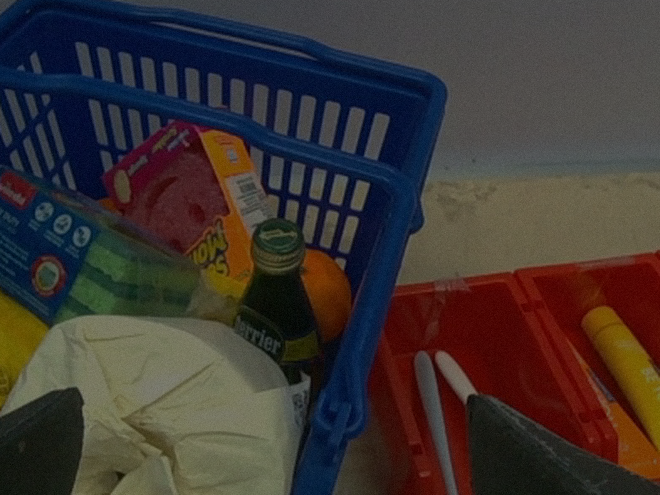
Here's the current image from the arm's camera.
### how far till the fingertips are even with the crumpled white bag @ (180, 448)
In the gripper's forward direction, the gap from the tips to the crumpled white bag @ (180, 448) measures 0.033 m.

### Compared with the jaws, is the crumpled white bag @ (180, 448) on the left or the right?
With respect to the fingers, the crumpled white bag @ (180, 448) is located on the left.

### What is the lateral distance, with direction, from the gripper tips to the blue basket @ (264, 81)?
I need to move sideways to line up with the blue basket @ (264, 81), and the move is 0.018 m to the left.

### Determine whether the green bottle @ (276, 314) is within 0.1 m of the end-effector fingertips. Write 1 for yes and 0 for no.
0

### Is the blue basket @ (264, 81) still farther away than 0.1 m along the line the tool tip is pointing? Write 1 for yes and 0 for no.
1

